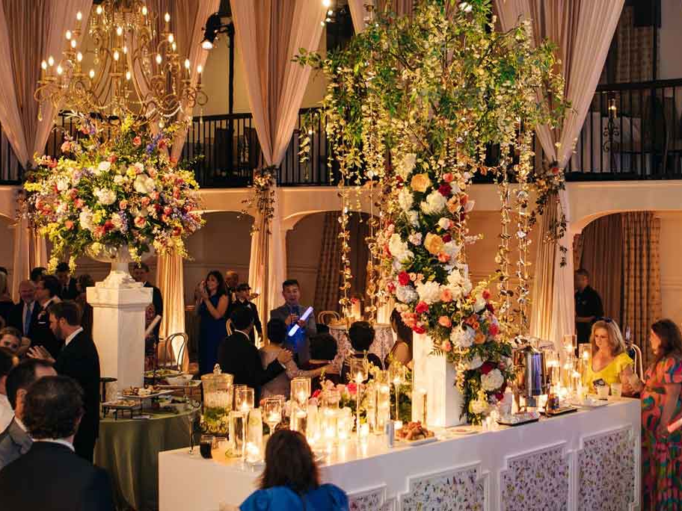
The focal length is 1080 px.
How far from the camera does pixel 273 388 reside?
23.5 feet

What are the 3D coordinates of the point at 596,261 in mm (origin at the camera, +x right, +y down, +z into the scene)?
(3188, 70, 13520)

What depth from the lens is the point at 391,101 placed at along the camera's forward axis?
572cm

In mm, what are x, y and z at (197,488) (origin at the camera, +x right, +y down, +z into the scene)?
(-663, 1073, 5000)

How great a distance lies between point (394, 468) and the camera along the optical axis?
17.2ft

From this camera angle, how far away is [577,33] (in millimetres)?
10424

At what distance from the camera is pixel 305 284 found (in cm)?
1671

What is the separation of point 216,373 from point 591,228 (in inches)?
334

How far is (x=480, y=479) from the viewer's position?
18.8ft

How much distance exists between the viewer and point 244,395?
5.17 meters

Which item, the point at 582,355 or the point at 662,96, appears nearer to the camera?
the point at 582,355

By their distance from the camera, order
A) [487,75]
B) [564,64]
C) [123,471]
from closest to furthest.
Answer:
[487,75]
[123,471]
[564,64]

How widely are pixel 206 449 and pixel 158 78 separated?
323 cm

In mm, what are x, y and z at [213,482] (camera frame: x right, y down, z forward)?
(-580, 1033, 4941)

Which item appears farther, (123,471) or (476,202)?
(476,202)

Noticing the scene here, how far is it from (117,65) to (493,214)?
7938 millimetres

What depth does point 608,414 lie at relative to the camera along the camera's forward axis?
6677mm

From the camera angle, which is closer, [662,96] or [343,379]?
[343,379]

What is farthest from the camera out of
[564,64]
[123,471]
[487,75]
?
[564,64]

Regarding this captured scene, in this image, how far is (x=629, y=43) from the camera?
1359cm

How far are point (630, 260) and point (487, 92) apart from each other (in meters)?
7.84

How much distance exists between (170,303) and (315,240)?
3.67 m

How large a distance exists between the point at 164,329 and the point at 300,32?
3989 millimetres
